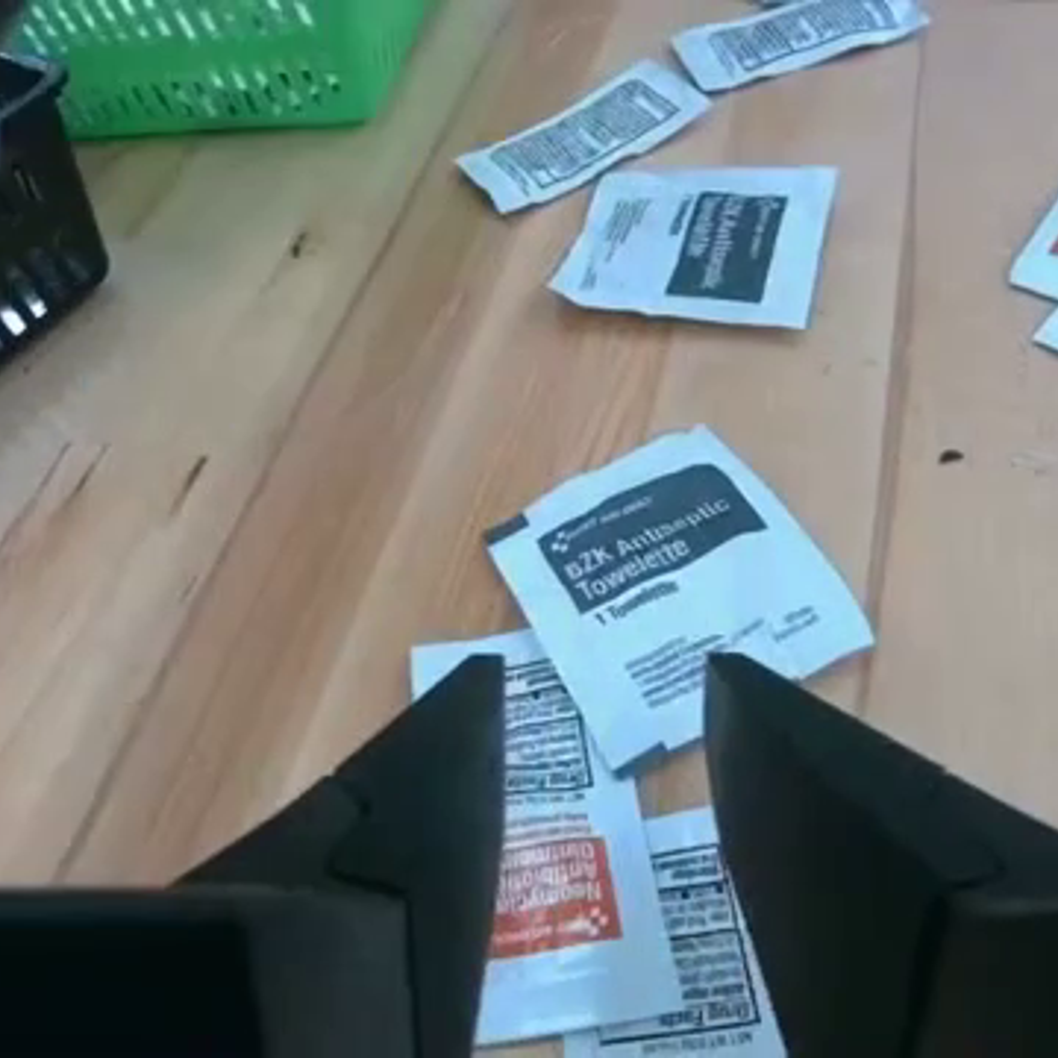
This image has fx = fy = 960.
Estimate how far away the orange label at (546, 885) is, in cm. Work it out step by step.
Physical span ≈ 1.5 cm
Opposite edges: (540, 843), (557, 948)
Span in pixels = √((557 - 540)² + (948 - 843)²) = 106 px
Distance from the camera = focal length · physical span / span in pixels = 960 · 1.5 / 106 = 13.6 cm
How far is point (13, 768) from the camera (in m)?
0.17
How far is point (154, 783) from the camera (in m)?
0.16
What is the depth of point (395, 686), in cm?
16.6
